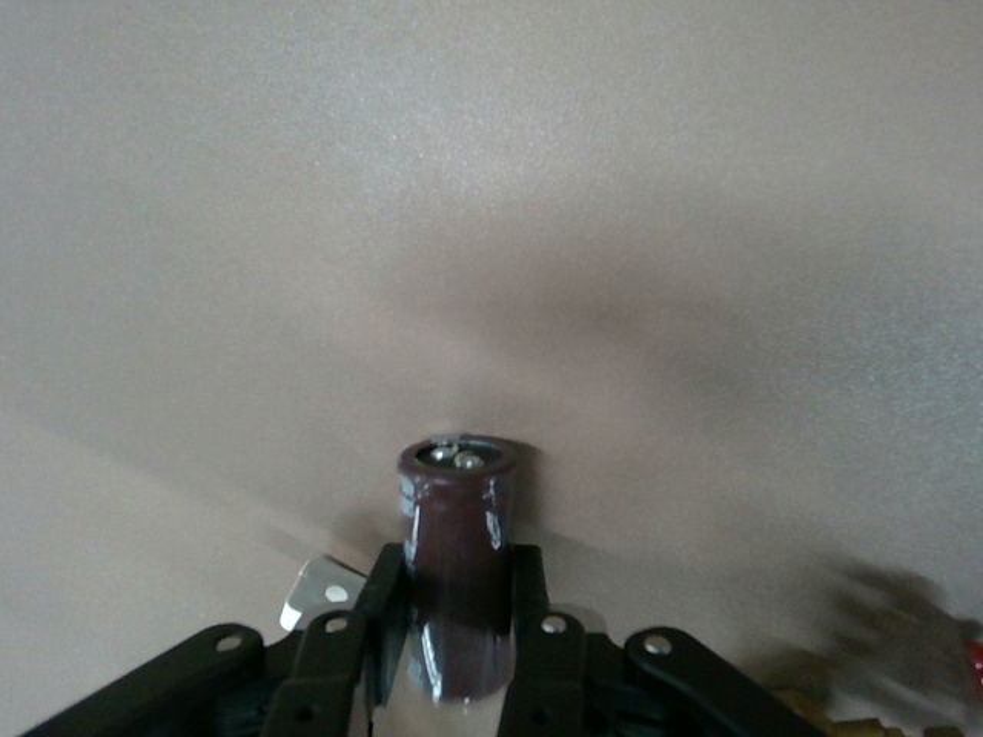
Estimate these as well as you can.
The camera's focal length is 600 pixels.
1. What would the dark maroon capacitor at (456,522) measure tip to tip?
6.5 cm
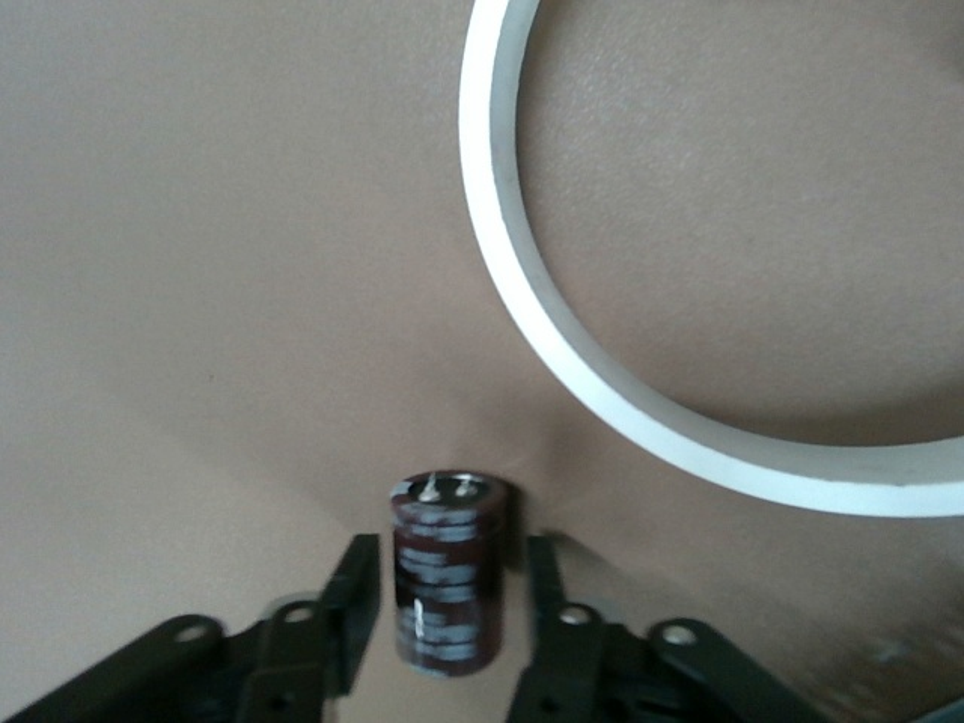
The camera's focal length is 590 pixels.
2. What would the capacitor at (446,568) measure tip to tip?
5.2 cm
